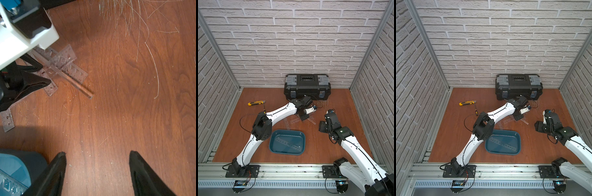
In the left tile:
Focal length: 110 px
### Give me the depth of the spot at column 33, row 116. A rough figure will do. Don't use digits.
twenty-seven centimetres

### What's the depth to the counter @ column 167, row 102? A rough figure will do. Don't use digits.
twenty-one centimetres

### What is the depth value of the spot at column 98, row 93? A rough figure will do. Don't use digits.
twenty-four centimetres

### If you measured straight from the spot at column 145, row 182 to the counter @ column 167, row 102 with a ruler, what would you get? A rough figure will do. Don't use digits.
eighteen centimetres

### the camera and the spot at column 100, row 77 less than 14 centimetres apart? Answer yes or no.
no

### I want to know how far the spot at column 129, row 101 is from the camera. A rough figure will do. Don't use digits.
twenty-two centimetres

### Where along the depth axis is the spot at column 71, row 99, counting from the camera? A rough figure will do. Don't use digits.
twenty-five centimetres

